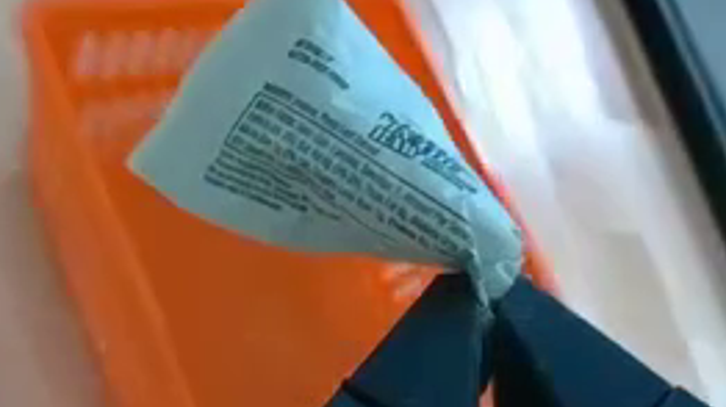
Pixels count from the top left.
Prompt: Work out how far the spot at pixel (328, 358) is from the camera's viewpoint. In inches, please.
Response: 10.2

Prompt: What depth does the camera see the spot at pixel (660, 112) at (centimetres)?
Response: 41.6

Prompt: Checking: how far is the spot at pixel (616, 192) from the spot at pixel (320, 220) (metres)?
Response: 0.281

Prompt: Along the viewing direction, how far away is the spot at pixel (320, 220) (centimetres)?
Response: 11.2

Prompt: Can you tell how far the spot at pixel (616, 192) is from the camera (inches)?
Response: 14.6

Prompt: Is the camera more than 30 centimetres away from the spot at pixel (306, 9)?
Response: Nope

